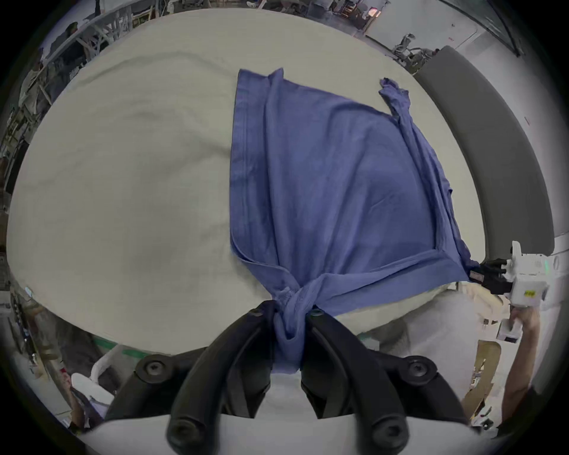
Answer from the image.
Pixel <338, 161> and pixel <255, 206>: which one is nearer to the camera?
a. pixel <338, 161>
b. pixel <255, 206>
Answer:
b. pixel <255, 206>
Pixel <184, 239> and pixel <281, 200>: which one is nearer to the camera?
a. pixel <281, 200>
b. pixel <184, 239>
Answer:
b. pixel <184, 239>
Tell me how far into the scene pixel <249, 166> sits, measured from the camera.
a. 178 millimetres
b. 283 millimetres
Answer:
a. 178 millimetres
I'd like the distance from the camera to pixel <182, 110>.
a. 252 millimetres
b. 167 millimetres
c. 380 millimetres
Answer:
b. 167 millimetres
